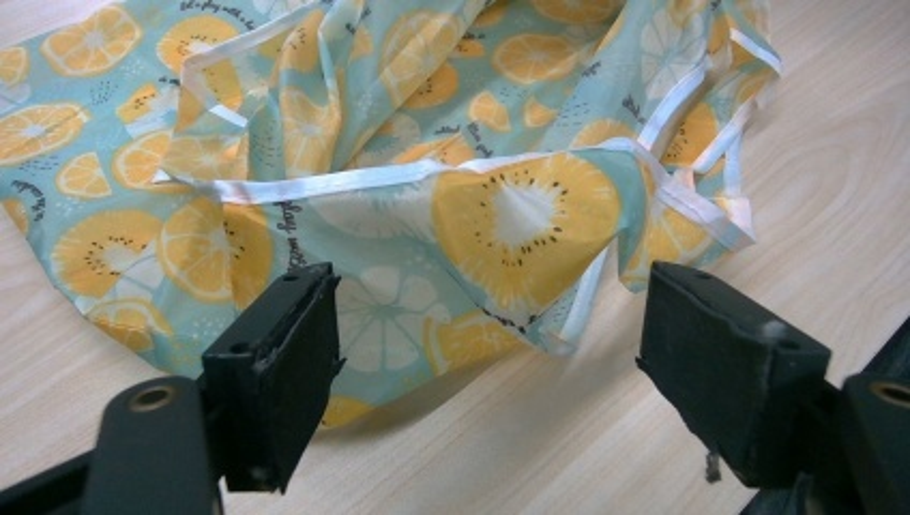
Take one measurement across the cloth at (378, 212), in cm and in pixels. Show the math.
Real size ≈ 32.2 cm
Edge pixels: (9, 212), (747, 212)
Apparent size = 747 − 9 = 738 px
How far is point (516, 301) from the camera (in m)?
0.131
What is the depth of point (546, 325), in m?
0.177
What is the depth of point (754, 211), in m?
0.209
